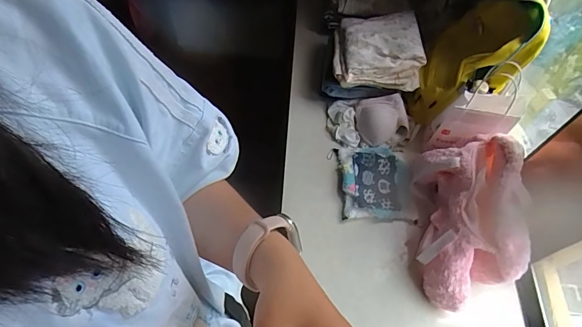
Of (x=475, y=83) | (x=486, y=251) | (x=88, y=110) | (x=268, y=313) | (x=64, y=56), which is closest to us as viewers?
(x=64, y=56)

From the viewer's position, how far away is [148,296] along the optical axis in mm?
244

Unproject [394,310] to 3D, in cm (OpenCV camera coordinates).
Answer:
(24.1, 34.2, 90.7)

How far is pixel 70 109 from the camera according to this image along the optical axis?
0.699 ft

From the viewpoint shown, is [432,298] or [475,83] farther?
[475,83]

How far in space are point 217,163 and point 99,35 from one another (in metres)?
0.161

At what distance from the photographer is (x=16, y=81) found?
185 millimetres

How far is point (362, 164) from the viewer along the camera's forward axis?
109.3 centimetres

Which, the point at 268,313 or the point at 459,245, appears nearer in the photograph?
the point at 268,313

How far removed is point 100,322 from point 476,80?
3.351 ft

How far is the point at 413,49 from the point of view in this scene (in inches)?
42.55

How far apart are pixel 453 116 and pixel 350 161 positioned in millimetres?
296

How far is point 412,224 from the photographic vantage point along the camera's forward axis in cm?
104.1

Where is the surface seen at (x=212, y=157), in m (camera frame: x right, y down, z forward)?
(-0.074, -0.005, 0.367)

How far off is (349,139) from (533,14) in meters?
0.550

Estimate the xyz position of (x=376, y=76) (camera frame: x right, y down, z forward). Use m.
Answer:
(0.242, -0.247, 1.104)

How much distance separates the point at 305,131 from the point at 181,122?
874 millimetres

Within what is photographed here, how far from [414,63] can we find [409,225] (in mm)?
447

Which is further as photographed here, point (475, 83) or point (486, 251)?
point (475, 83)

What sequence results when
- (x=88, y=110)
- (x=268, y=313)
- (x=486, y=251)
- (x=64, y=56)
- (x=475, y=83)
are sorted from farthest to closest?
(x=475, y=83), (x=486, y=251), (x=268, y=313), (x=88, y=110), (x=64, y=56)

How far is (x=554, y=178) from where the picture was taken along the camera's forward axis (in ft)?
3.051

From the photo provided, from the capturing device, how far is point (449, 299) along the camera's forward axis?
0.878 metres

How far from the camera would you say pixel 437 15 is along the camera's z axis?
1.388 metres
